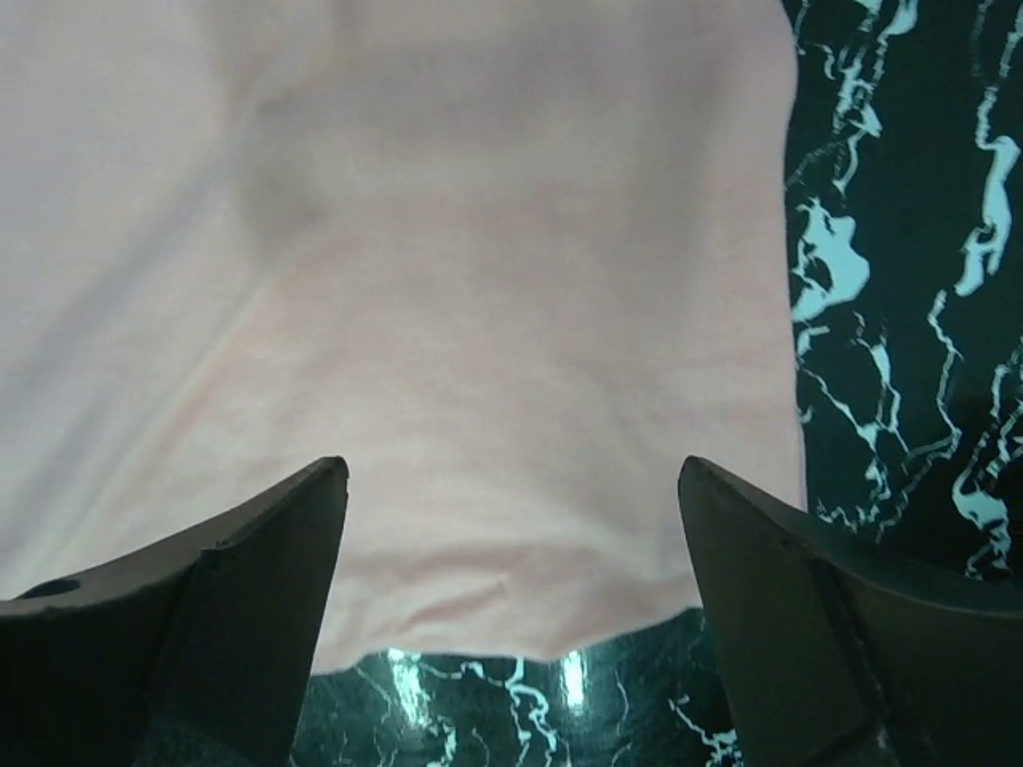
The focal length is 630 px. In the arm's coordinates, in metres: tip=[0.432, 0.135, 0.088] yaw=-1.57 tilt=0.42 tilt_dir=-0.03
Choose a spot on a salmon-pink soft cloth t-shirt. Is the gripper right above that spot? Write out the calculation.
Salmon-pink soft cloth t-shirt: pixel (456, 246)
Going straight down, the gripper lands at: (509, 341)
Offset right in the image ≈ -0.017 m
Offset up in the image ≈ 0.035 m
Image right, in the arm's axes = (cos(yaw), sin(yaw)) = (cos(-1.57), sin(-1.57)) = (0.001, -1.000)
Image up, in the arm's axes = (-sin(yaw), cos(yaw)) = (1.000, 0.001)
Move = offset right × image right + offset up × image up = -0.017 × (0.001, -1.000) + 0.035 × (1.000, 0.001) = (0.035, 0.017) m
Goal = tip + move = (0.432, 0.135) + (0.035, 0.017) = (0.467, 0.152) m
Distance to move = √(0.035² + 0.017²) = 0.039 m
Lined up (within 0.02 m)? 0.039 ≥ 0.02, so no
